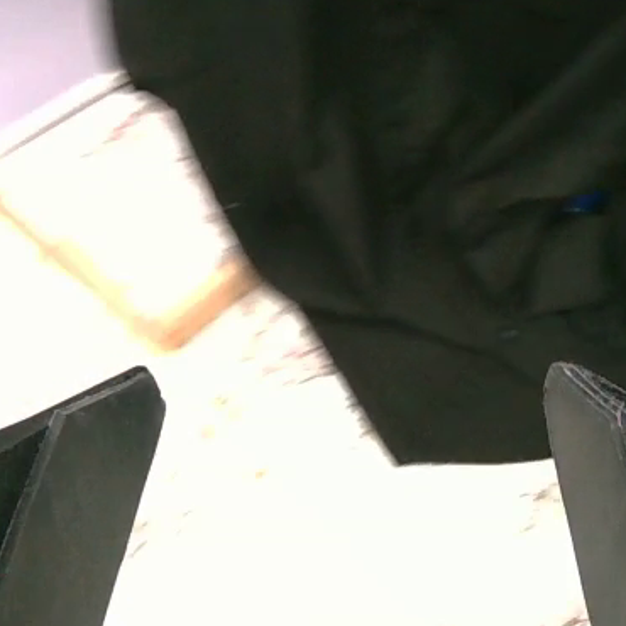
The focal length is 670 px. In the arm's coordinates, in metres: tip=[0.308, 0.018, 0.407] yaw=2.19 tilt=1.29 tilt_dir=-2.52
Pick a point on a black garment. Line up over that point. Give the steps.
Black garment: pixel (401, 68)
Going straight down, the gripper lands at: (379, 527)
Offset right in the image ≈ 0.020 m
Offset up in the image ≈ 0.282 m
Image right, in the arm's axes = (cos(yaw), sin(yaw)) = (cos(2.19), sin(2.19)) = (-0.580, 0.814)
Image up, in the arm's axes = (-sin(yaw), cos(yaw)) = (-0.814, -0.580)
Move = offset right · image right + offset up · image up = 0.020 · (-0.580, 0.814) + 0.282 · (-0.814, -0.580) = (-0.241, -0.147) m
Target = tip + move = (0.308, 0.018) + (-0.241, -0.147) = (0.067, -0.129) m
Distance to move = √((-0.241)² + (-0.147)²) = 0.282 m
Lined up before the move (within 0.02 m)? 0.282 ≥ 0.02, so no
